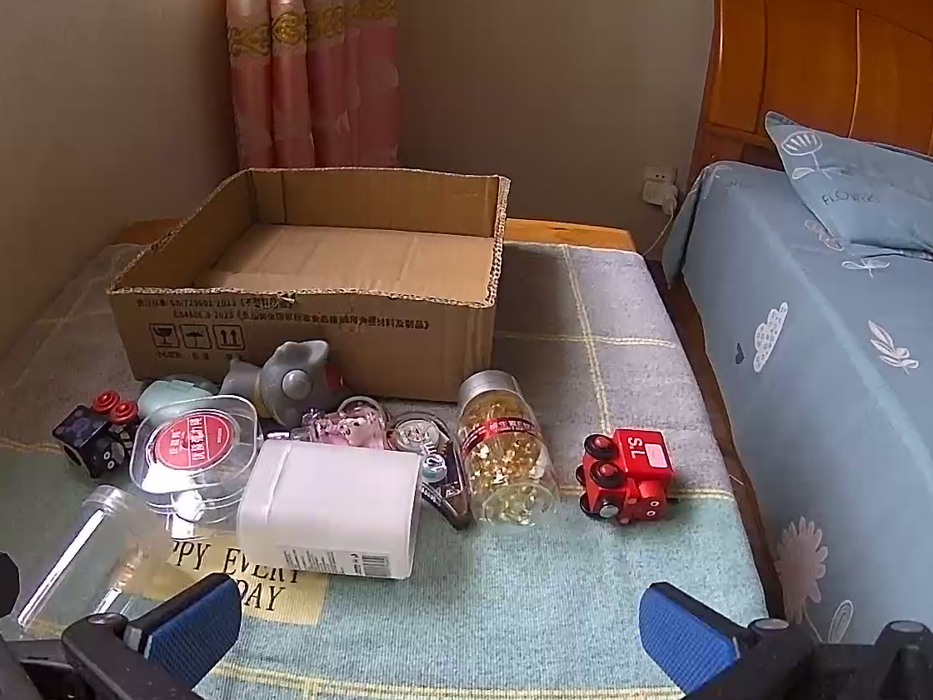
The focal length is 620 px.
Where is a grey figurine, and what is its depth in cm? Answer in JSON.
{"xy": [298, 382], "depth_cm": 34.8}
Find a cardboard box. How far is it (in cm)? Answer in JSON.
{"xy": [381, 265], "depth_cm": 51.2}
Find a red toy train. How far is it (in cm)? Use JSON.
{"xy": [622, 472], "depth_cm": 32.3}
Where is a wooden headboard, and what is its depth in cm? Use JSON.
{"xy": [826, 35], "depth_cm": 98.4}
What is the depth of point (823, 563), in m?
0.679
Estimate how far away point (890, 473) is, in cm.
56.6
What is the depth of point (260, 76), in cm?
73.9
